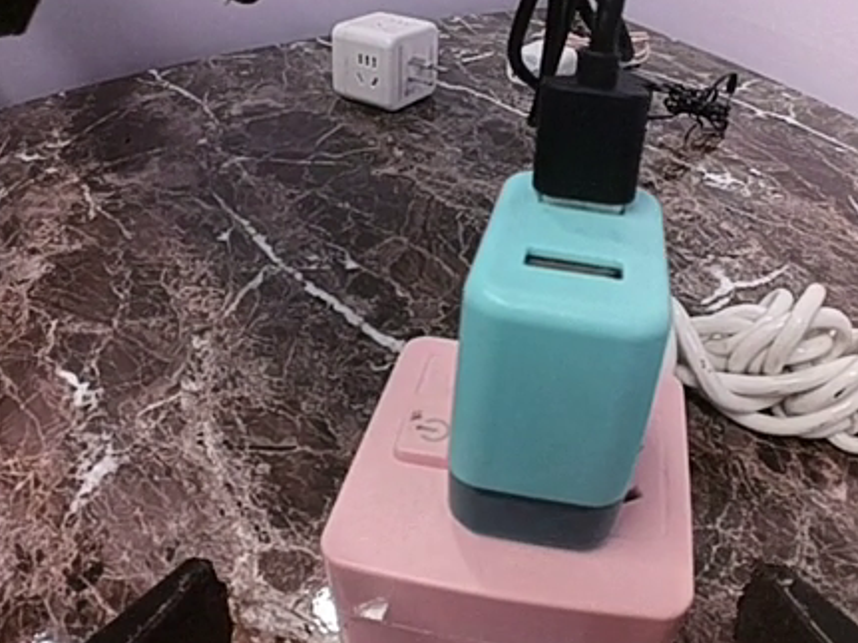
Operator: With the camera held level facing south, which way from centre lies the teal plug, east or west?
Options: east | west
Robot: west
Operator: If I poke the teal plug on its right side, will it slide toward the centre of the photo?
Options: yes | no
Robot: yes
